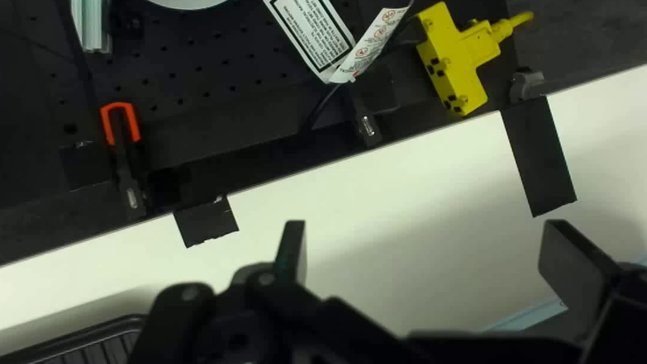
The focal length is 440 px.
what's the real distance the surface at (470, 130) to the oven at (528, 318)
Answer in cm.
approx. 18.3 centimetres
Need depth of the surface at (278, 231) from the camera. Answer in cm.
approx. 41.1 centimetres
Identify whichever of the surface at (594, 303) and the surface at (440, 292) lies farther from the camera.
the surface at (440, 292)
What distance separates the oven at (528, 318) from the camera in cm?
approx. 39.7 centimetres
Determine whether the surface at (180, 112) is positioned at a distance of less than 30 centimetres from the camera. Answer yes or no.
no
dist the surface at (440, 292) to the surface at (548, 33) in cm?
approx. 91.9 centimetres
Depth ordering question: the surface at (470, 130) in front of the surface at (548, 33) relative to the camera? Answer yes or no.
yes
